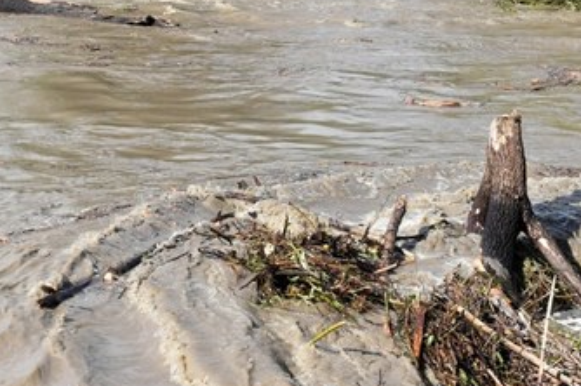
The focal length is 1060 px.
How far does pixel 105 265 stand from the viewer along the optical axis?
605cm

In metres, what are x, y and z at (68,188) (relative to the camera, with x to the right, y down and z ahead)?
(-1.77, -0.03, 8.32)

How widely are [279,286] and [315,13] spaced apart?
51.1 ft

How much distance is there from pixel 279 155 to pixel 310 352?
16.0 ft

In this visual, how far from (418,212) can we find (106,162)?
3367mm

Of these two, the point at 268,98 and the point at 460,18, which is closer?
the point at 268,98

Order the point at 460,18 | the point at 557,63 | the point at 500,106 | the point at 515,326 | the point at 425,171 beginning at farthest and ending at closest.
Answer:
the point at 460,18
the point at 557,63
the point at 500,106
the point at 425,171
the point at 515,326

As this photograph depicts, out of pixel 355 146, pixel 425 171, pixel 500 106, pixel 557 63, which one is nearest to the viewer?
pixel 425 171

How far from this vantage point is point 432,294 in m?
5.23

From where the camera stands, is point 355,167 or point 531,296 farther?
point 355,167

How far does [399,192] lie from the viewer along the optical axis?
25.6 feet

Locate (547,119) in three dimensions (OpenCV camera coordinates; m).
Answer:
(2.73, -0.80, 11.56)

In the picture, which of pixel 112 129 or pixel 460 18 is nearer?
pixel 112 129

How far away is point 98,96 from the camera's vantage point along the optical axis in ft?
40.6

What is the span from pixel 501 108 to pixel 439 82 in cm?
183

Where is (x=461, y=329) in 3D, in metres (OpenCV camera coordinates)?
(0.78, 0.62, 4.99)

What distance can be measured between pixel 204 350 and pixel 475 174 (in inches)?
162

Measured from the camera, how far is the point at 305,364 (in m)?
4.82

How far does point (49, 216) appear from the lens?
7.53 m

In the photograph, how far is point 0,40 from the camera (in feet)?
54.4

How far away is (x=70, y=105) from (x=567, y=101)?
5.76 metres

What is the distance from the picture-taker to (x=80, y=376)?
186 inches

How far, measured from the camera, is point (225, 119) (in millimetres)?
11231
